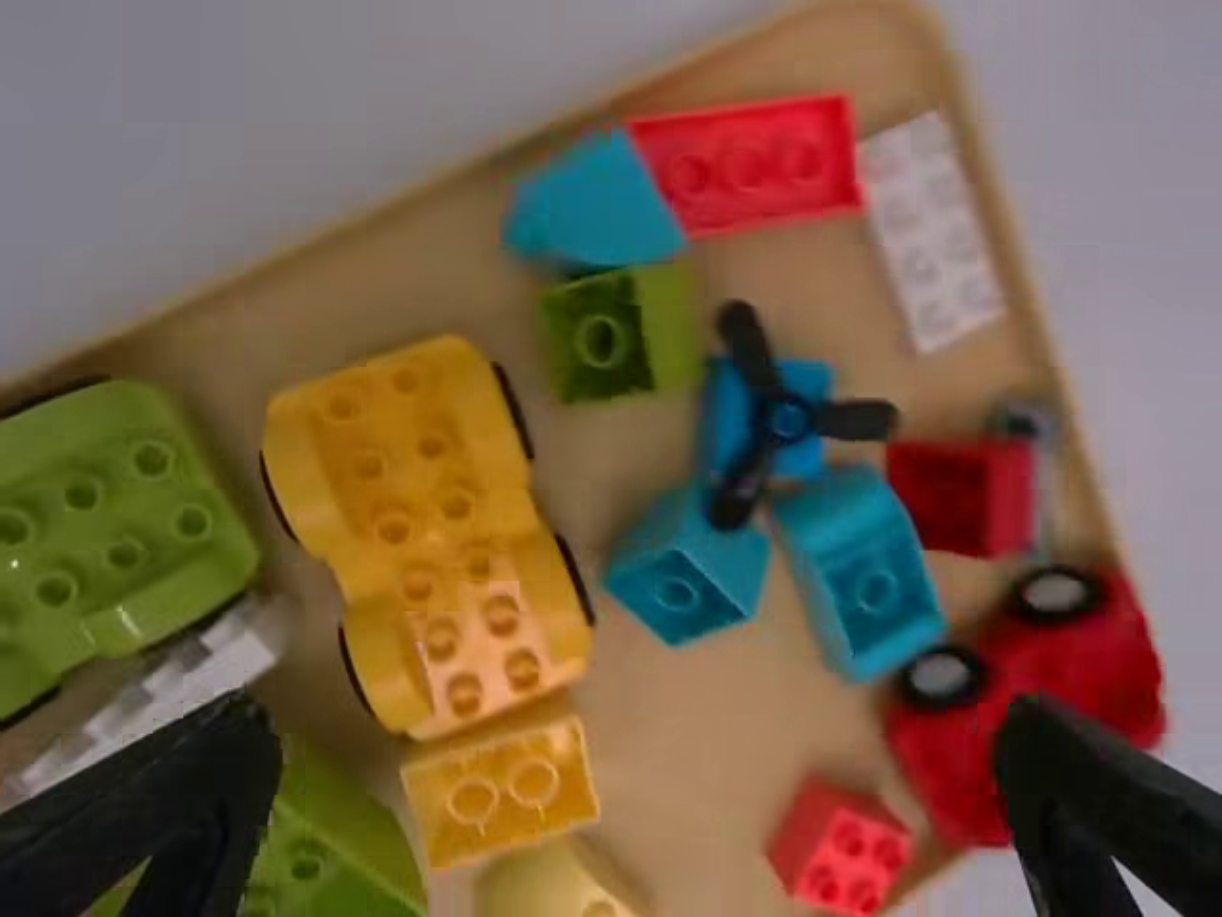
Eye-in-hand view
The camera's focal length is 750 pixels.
(1) Tell me the actual length of the white studded brick near (934, 230). Answer in centimetres. Tell me briefly.
Solution: Somewhere around 6.6cm.
(2) Judging from the image, how far is the white studded brick near (934, 230) from the black propeller near (762, 426) in centimetres? Tell me briefly.
Solution: About 8.6cm apart.
